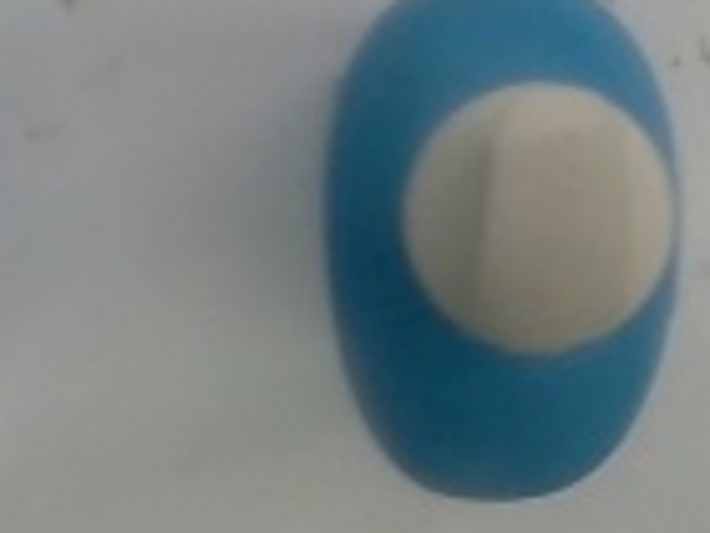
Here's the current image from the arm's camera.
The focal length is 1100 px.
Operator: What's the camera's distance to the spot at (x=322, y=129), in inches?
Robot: 12.5 inches
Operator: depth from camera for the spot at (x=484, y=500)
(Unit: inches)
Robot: 13.1 inches
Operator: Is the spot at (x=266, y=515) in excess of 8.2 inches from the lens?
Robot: yes
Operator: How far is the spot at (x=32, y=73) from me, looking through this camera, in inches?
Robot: 12.3 inches
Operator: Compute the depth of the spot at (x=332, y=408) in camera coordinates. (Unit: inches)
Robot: 13.0 inches
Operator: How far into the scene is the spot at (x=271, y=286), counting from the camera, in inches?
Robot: 12.7 inches
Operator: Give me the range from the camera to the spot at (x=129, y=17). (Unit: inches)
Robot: 12.3 inches
